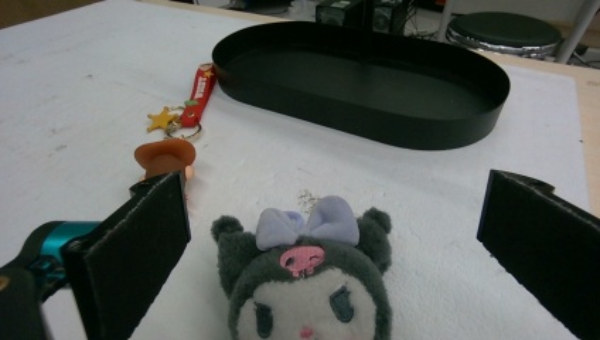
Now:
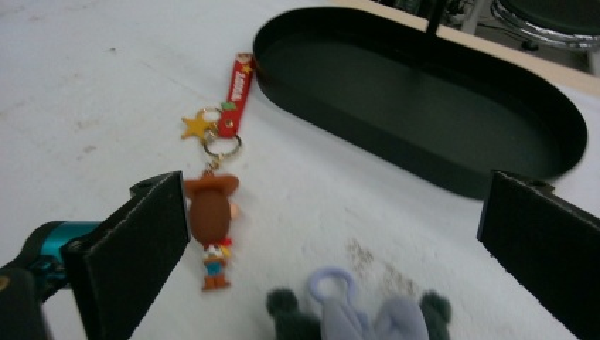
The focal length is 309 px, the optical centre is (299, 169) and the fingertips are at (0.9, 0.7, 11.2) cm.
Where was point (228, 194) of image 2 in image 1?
[186, 163]
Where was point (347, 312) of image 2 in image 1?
[283, 219]
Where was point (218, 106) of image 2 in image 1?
[182, 104]
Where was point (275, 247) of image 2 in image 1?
[230, 202]
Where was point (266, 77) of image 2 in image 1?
[227, 77]
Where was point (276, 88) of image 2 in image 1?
[236, 86]
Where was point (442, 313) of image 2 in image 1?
[381, 222]
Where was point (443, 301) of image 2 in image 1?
[382, 213]
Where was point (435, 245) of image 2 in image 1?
[383, 187]
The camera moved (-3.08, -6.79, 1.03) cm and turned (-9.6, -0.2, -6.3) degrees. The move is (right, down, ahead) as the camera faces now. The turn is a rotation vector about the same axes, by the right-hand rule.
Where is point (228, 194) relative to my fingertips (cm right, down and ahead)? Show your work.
In image 1: (186, 163)
Lens distortion: small
Without the rotation = (186, 163) rotated by (9.6, 0.2, 6.3) degrees = (189, 98)
Disparity in y = 98 − 194 = -96 px
Pixels from centre = 98 − 169 = -71 px
Depth = (focal length × move down − pixels from centre × move ahead) ÷ disparity = (309 × (-6.79) − (-71) × 1.03) ÷ (-96) = (-2098.11 − (-73.13)) ÷ (-96) = -2024.98 ÷ (-96) = 21.1 cm
Right of the camera = (x − centre x) × depth ÷ focal length = (228 − 299) × 21.1 ÷ 309 = -4.8 cm
Down from the camera = (y − centre y) × depth ÷ focal length = (194 − 169) × 21.1 ÷ 309 = 1.7 cm
Offset = (right, down, depth) − fingertips = (-4.8, 1.7, 21.1) − (0.9, 0.7, 11.2) = (-5.7, 1.0, 9.9) cm
If I closed now, would that point be between the fingertips? no
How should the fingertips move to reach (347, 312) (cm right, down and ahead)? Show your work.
In image 1: (283, 219)
Lens distortion: small
Without the rotation = (283, 219) rotated by (9.6, 0.2, 6.3) degrees = (282, 165)
Disparity in y = 165 − 312 = -147 px
Pixels from centre = 165 − 169 = -4 px
Depth = (focal length × move down − pixels from centre × move ahead) ÷ disparity = (309 × (-6.79) − (-4) × 1.03) ÷ (-147) = (-2098.11 − (-4.12)) ÷ (-147) = -2093.99 ÷ (-147) = 14.2 cm
Right of the camera = (x − centre x) × depth ÷ focal length = (347 − 299) × 14.2 ÷ 309 = 2.2 cm
Down from the camera = (y − centre y) × depth ÷ focal length = (312 − 169) × 14.2 ÷ 309 = 6.6 cm
Offset = (right, down, depth) − fingertips = (2.2, 6.6, 14.2) − (0.9, 0.7, 11.2) = (1.3, 5.9, 3.0) cm
If I closed now, would that point be between the fingertips? no
